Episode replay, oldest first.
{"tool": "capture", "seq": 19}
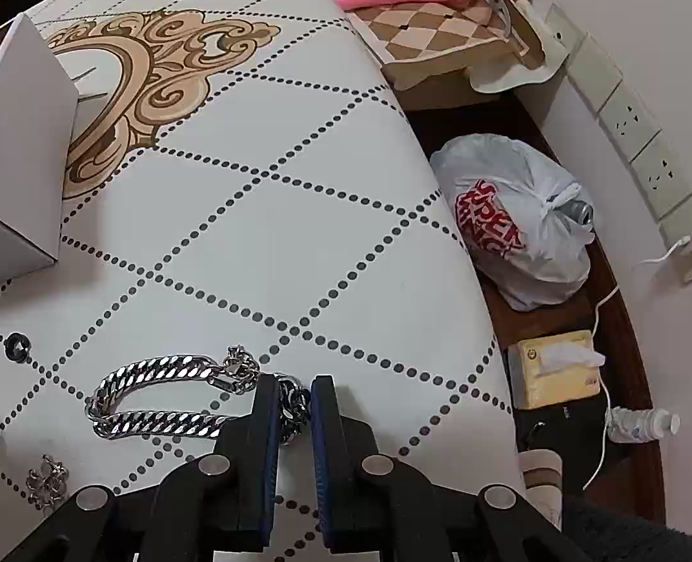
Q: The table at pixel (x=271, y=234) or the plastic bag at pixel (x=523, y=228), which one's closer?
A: The table.
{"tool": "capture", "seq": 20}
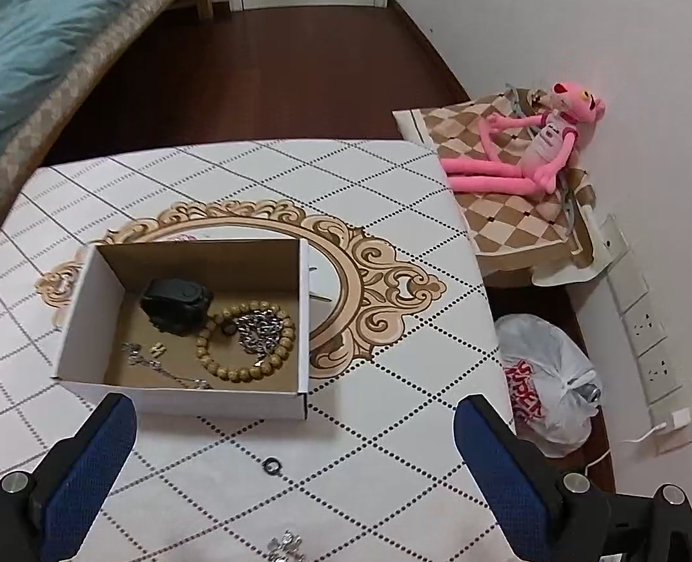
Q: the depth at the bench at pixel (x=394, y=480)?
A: 26.5 centimetres.
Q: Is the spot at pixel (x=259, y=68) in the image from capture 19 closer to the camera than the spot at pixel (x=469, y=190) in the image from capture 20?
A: Yes.
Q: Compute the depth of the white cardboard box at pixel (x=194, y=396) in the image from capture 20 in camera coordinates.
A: 23.0 centimetres.
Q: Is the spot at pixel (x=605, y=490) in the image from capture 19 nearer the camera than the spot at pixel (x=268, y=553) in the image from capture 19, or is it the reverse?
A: The spot at pixel (x=268, y=553) in the image from capture 19.
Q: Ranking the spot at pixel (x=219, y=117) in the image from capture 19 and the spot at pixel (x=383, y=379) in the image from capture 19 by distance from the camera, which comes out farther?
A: The spot at pixel (x=219, y=117) in the image from capture 19.
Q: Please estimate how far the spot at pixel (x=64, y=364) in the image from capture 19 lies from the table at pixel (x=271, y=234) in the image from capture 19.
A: 10.2 centimetres.
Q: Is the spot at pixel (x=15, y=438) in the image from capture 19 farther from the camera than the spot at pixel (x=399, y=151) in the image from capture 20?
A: No.
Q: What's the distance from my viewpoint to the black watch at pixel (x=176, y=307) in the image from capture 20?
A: 28.5 centimetres.
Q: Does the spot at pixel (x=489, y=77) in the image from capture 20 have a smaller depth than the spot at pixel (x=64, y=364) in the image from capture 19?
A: No.
